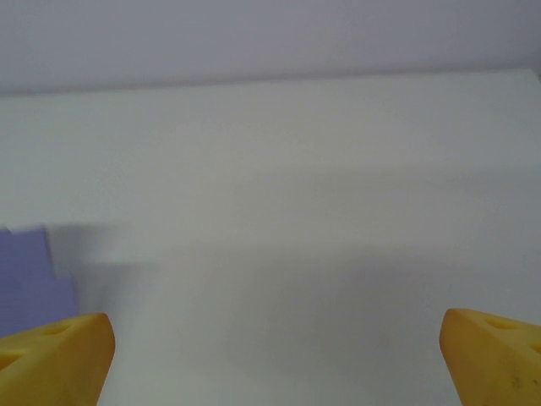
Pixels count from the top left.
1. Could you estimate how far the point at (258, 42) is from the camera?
0.413 metres
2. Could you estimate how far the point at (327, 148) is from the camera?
0.339 metres
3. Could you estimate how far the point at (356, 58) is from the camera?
0.420 metres
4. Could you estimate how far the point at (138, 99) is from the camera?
0.443 metres
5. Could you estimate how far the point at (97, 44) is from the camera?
0.427 metres
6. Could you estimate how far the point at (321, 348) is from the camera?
0.209 metres
